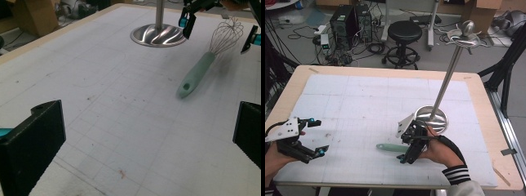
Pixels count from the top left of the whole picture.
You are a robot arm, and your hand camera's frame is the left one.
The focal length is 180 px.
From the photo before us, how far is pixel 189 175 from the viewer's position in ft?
0.621

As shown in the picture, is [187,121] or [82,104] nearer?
[187,121]

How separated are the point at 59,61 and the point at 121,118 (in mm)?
218

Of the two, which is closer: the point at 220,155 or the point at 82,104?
the point at 220,155

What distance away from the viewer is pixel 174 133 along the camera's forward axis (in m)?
0.232

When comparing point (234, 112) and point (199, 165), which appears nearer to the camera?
point (199, 165)

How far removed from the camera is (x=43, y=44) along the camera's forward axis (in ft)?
1.486

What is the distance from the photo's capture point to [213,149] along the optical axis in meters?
0.213

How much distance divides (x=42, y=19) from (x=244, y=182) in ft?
7.696

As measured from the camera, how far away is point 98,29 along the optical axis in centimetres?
51.8

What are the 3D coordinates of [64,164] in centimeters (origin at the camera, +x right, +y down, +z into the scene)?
(-7.6, 7.7, 20.4)

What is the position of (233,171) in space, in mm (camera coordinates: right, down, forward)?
(113, 81, 191)

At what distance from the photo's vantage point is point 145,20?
0.562 meters

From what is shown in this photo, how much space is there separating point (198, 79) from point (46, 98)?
0.254 m

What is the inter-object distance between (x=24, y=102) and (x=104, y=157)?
174mm

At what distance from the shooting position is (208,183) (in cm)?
18.3

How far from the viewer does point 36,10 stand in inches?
75.03
